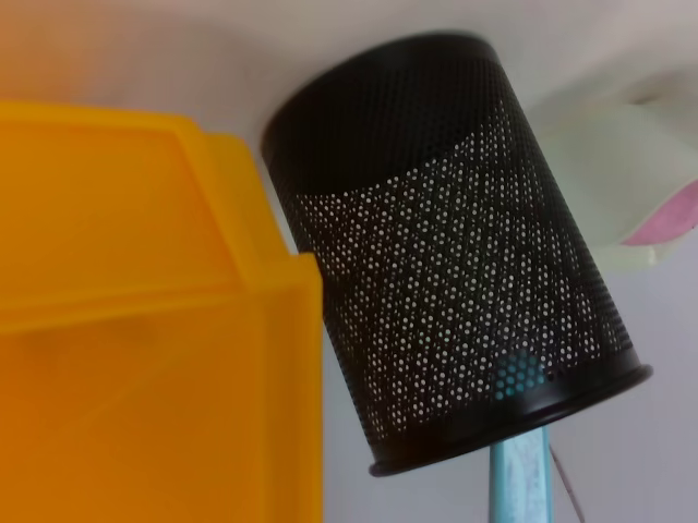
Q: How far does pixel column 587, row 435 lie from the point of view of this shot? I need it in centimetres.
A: I'd say 49.2 centimetres.
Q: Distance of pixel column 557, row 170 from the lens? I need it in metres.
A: Close to 0.262 metres.
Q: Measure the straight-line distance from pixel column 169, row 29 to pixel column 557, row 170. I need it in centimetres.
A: Somewhere around 17.1 centimetres.
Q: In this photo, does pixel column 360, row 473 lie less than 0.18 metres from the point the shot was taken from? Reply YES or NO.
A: NO.
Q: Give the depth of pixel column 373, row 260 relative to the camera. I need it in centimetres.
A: I'd say 17.1 centimetres.
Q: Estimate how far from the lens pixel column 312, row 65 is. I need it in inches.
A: Roughly 6.8 inches.
